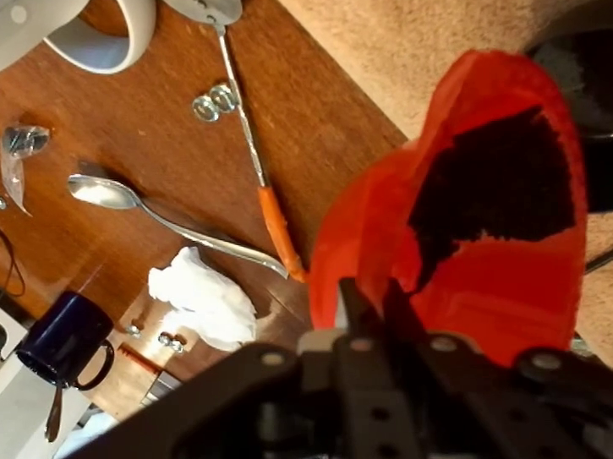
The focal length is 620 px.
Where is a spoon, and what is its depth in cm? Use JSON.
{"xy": [95, 188], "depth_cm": 54.1}
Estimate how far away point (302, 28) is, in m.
0.33
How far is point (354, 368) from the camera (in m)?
0.12
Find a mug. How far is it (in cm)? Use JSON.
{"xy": [68, 332], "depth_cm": 78.0}
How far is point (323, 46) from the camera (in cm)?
32.5
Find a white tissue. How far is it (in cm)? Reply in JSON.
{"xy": [210, 303], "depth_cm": 58.4}
